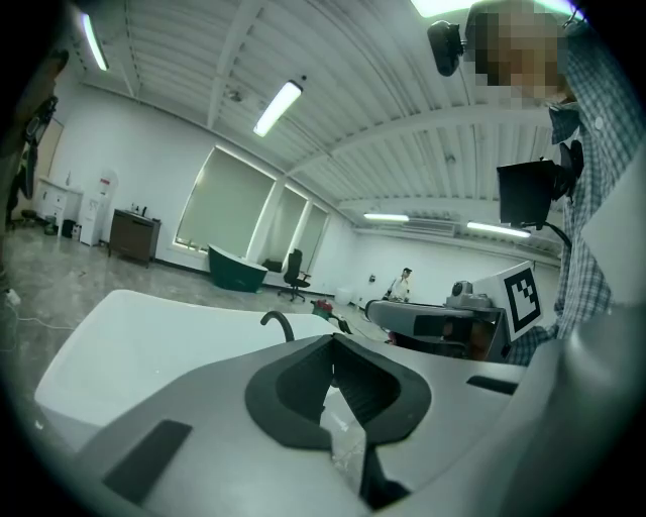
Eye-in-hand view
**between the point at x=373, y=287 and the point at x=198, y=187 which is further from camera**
point at x=373, y=287

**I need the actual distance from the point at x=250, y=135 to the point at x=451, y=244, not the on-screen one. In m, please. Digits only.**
5.17

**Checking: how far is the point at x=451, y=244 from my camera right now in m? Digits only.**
3.22

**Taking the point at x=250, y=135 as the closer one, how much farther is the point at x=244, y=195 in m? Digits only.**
0.66

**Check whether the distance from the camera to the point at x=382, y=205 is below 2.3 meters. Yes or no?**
No.

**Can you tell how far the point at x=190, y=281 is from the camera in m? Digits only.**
2.10

